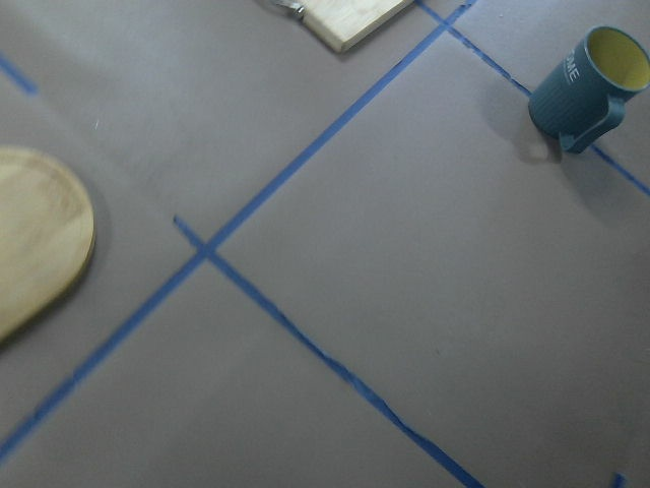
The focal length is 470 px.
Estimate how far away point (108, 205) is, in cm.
40.6
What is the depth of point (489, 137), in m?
0.49
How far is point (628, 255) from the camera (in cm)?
44.7
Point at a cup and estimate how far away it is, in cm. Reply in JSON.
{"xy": [576, 104], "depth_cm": 46.0}
